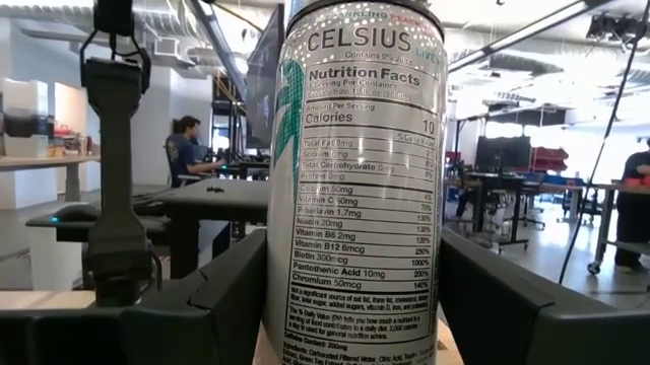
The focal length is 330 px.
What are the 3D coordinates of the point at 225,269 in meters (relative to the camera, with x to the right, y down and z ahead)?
(-0.022, 0.020, 0.075)

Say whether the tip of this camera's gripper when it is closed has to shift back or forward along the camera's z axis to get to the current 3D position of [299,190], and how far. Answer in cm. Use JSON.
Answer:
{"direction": "back", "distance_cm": 2.6}

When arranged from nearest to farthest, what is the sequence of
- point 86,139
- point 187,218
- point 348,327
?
point 348,327
point 187,218
point 86,139

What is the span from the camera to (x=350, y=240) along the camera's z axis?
77 millimetres

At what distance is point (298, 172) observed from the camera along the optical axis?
8.4cm

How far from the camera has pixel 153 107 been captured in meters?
5.111

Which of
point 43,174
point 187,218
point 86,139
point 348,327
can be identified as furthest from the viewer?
point 43,174

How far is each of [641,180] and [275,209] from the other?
13.040ft

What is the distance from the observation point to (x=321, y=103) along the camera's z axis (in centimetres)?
8.3

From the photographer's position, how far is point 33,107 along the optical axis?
83.37 inches

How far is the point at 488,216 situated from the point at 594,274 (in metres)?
1.307

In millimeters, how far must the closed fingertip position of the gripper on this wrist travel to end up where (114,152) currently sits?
478

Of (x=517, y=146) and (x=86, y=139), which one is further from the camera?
(x=517, y=146)

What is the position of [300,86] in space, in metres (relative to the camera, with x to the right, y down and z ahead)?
(-0.006, -0.026, 0.087)

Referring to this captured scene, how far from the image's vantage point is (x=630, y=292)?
8.925 ft

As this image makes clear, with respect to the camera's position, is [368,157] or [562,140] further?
[562,140]

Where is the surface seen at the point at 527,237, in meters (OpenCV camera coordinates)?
(2.703, 0.706, 4.304)

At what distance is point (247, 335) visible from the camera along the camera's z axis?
80 millimetres

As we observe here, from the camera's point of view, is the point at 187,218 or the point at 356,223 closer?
the point at 356,223

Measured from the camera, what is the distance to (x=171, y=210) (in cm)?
87.3

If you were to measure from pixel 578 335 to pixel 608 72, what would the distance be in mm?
5805

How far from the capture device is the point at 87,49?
0.466 metres

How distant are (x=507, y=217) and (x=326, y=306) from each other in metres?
4.846

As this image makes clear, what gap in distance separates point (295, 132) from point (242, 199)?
86.0 centimetres

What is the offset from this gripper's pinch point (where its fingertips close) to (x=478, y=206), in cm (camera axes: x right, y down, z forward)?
(193.0, 25.6, 395.7)

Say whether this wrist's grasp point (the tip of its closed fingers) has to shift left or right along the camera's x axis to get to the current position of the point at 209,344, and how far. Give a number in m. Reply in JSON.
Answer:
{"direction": "left", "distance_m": 0.031}

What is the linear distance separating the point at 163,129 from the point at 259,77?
15.548 feet
